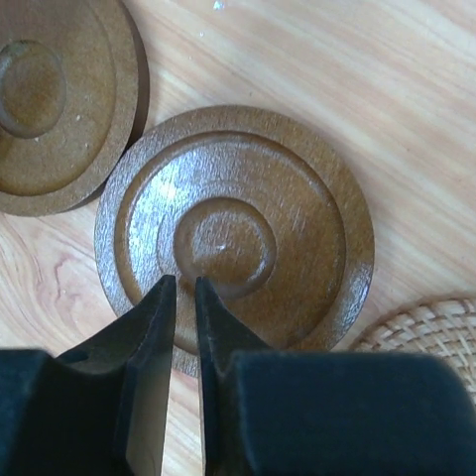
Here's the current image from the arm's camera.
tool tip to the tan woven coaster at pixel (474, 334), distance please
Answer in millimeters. Distance is 106 mm.
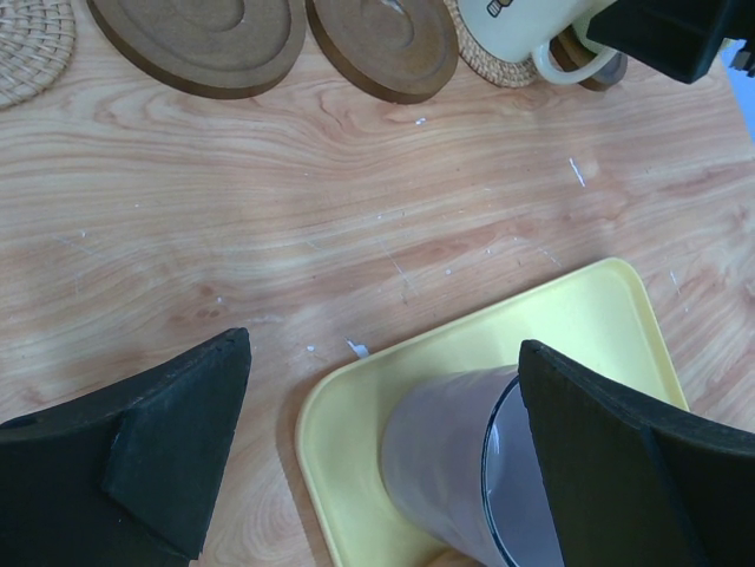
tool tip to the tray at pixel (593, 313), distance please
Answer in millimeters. Distance is 257 mm.
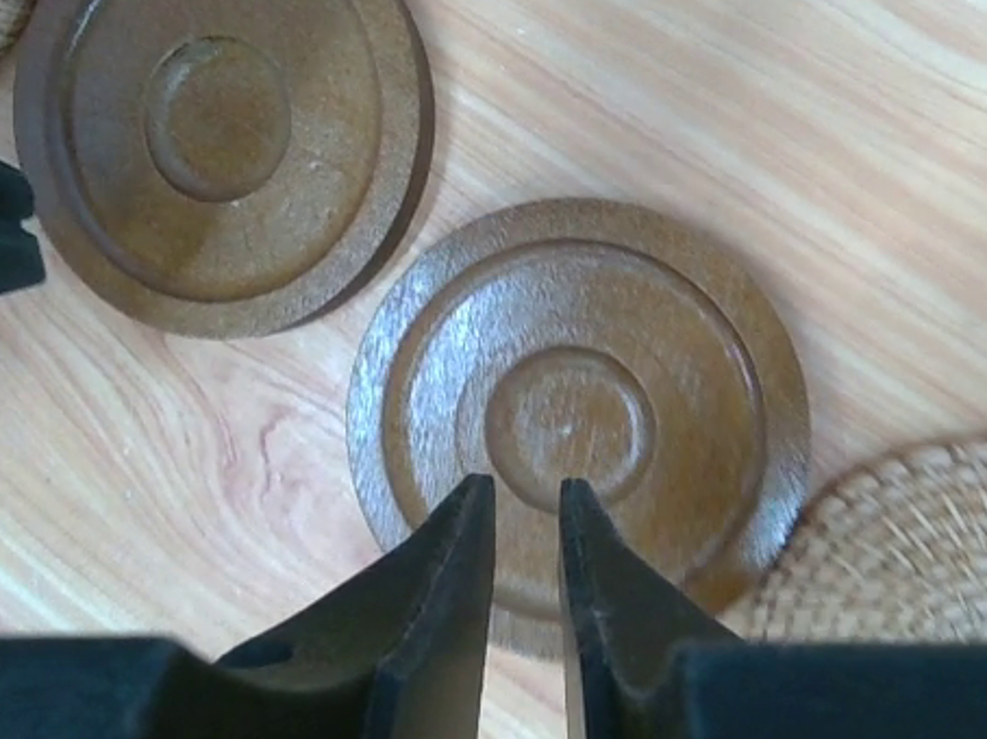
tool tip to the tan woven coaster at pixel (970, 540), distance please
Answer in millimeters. Distance is 108 mm.
